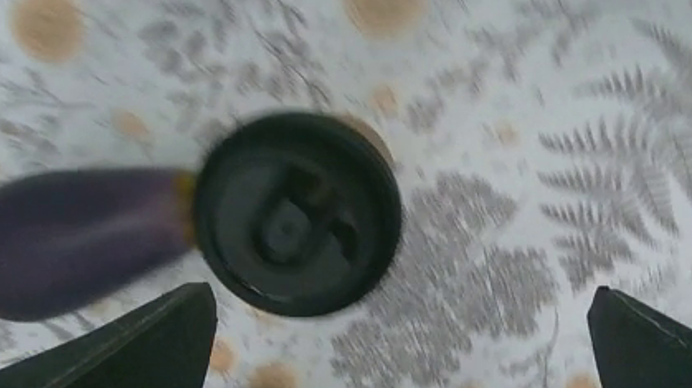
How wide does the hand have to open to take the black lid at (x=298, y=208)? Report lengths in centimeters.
8.3
